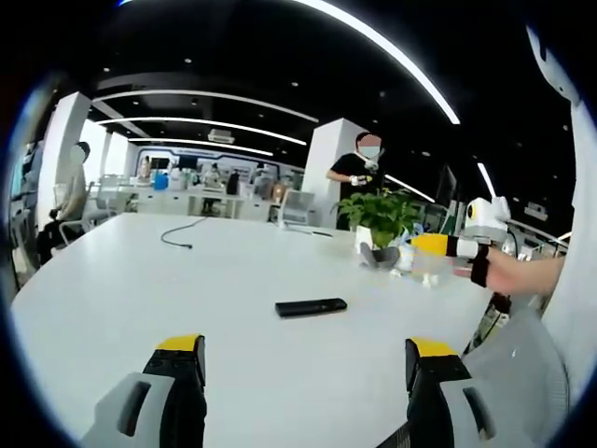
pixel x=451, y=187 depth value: 4.9 feet.
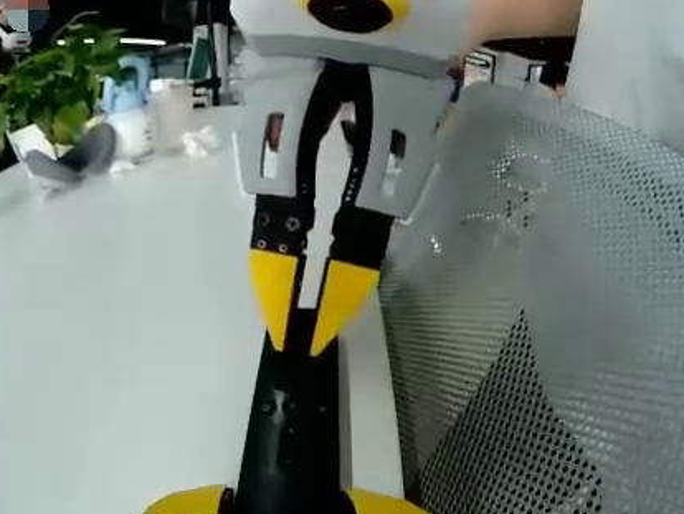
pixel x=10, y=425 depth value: 0.3 feet.
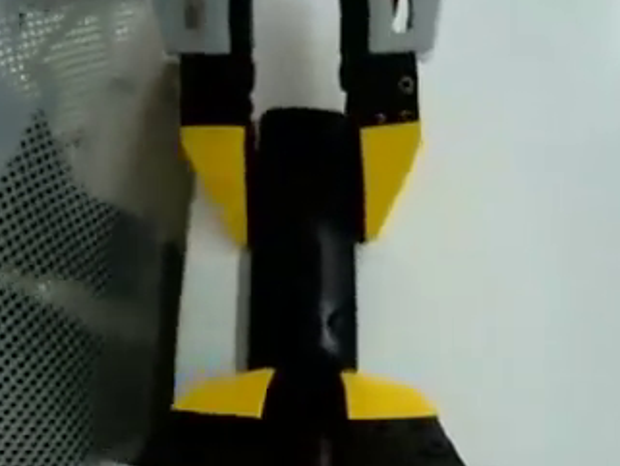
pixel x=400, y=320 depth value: 0.5 feet.
